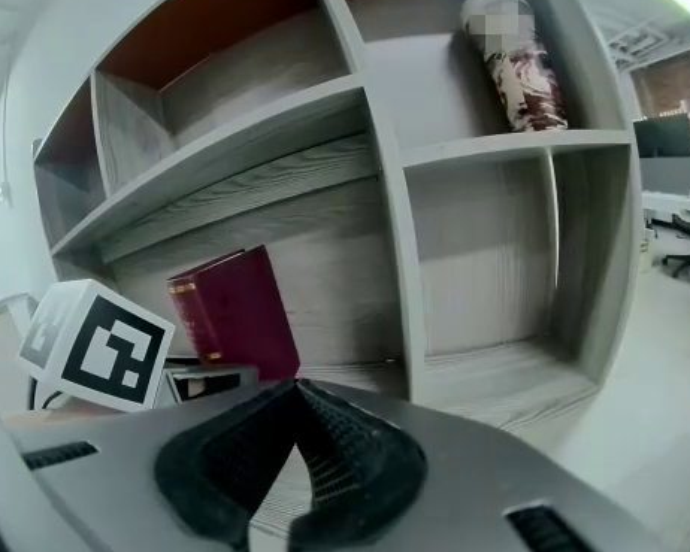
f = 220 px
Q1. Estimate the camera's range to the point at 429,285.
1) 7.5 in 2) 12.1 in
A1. 2

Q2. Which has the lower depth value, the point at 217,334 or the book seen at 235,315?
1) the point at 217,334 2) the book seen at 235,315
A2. 1

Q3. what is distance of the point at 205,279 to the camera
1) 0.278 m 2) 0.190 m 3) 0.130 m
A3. 2

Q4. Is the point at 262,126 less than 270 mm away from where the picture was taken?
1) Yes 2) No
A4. 1

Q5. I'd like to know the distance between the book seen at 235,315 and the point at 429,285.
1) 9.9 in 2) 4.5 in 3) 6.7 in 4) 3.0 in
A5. 1

